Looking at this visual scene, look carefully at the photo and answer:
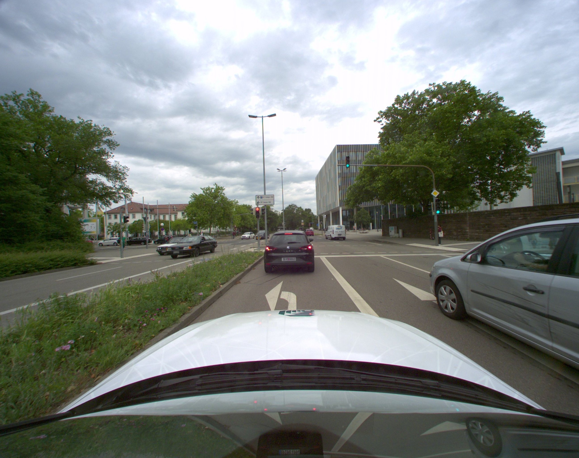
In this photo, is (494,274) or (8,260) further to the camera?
(8,260)

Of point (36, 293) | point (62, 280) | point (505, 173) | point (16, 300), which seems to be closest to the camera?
point (16, 300)

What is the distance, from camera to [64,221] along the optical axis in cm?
1930

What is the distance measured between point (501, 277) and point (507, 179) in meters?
28.0

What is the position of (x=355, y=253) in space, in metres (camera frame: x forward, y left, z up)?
(12.46, -3.56, -1.45)

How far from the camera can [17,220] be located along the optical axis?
1547 centimetres

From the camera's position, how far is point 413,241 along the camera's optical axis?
65.4 ft

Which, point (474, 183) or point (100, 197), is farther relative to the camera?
point (100, 197)

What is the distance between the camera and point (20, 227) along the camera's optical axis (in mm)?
17494

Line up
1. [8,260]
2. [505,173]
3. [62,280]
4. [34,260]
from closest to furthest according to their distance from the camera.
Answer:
[62,280] → [8,260] → [34,260] → [505,173]

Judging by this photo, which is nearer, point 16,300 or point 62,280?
point 16,300

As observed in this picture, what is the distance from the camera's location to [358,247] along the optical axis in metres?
16.8

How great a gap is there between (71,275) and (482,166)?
28.7 meters

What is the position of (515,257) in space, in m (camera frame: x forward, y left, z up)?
(2.59, -2.65, -0.36)

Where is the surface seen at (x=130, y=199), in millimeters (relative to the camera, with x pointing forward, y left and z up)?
(29562, 22317, 3839)

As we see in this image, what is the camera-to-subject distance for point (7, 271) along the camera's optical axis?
930 cm

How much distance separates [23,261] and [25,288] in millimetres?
4522

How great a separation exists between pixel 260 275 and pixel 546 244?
6.30 meters

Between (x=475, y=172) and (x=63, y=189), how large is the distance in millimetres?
45095

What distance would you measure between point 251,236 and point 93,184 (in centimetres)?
2510

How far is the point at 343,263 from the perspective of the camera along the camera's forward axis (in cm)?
911

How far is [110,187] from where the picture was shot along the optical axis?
28529 millimetres

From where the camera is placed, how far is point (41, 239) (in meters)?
17.2
